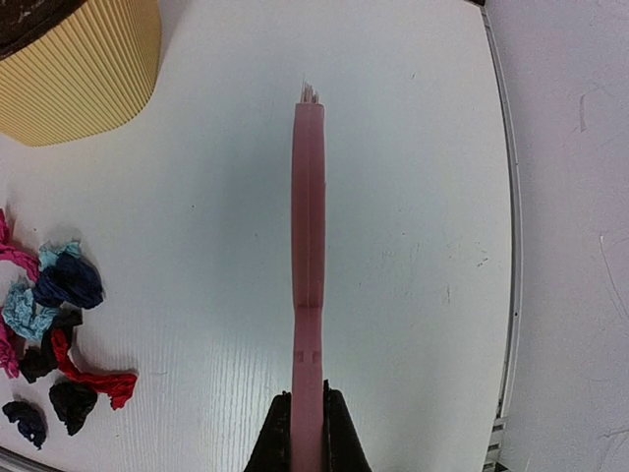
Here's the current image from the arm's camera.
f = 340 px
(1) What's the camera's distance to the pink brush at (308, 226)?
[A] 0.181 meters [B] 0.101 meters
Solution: [B] 0.101 meters
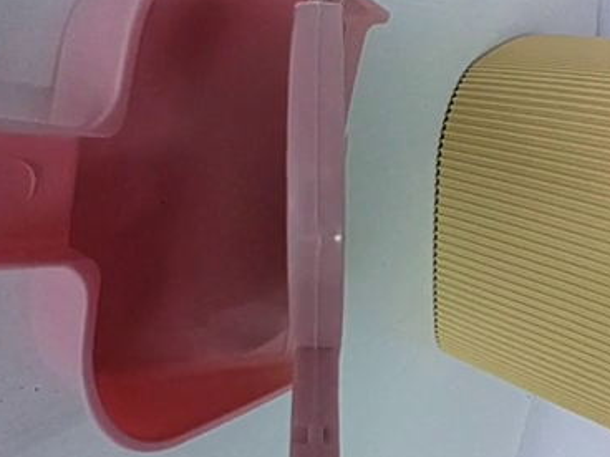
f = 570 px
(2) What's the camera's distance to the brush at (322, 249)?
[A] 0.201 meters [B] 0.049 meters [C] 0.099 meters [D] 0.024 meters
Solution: [C] 0.099 meters
